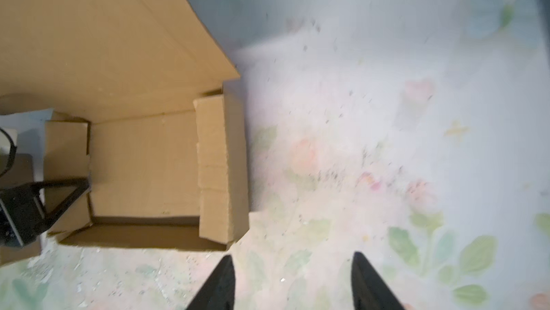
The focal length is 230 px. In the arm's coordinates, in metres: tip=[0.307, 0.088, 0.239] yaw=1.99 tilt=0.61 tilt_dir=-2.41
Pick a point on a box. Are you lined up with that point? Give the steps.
Box: at (81, 34)
Where the gripper would land, going straight down: (322, 191)
Offset right in the picture ≈ -0.192 m
Offset up in the picture ≈ 0.141 m
Picture right, in the arm's axes = (cos(yaw), sin(yaw)) = (cos(1.99), sin(1.99)) = (-0.407, 0.913)
Picture up, in the arm's axes = (-sin(yaw), cos(yaw)) = (-0.913, -0.407)
Move = offset right * picture right + offset up * picture up = -0.192 * (-0.407, 0.913) + 0.141 * (-0.913, -0.407) = (-0.051, -0.233) m
New position = tip + move = (0.307, 0.088) + (-0.051, -0.233) = (0.256, -0.145) m
Distance to move = sqrt((-0.051)^2 + (-0.233)^2) = 0.239 m
Lined up (within 0.02 m)? 0.239 >= 0.02, so no
